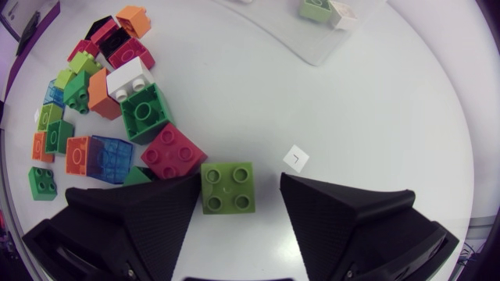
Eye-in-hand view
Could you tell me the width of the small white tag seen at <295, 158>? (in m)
About 0.016 m.

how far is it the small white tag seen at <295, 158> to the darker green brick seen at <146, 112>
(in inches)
About 4.5 in.

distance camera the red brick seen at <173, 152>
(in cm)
About 10.4 cm.

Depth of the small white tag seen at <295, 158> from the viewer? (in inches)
About 5.0 in.

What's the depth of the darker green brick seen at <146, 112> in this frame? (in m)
About 0.114 m.

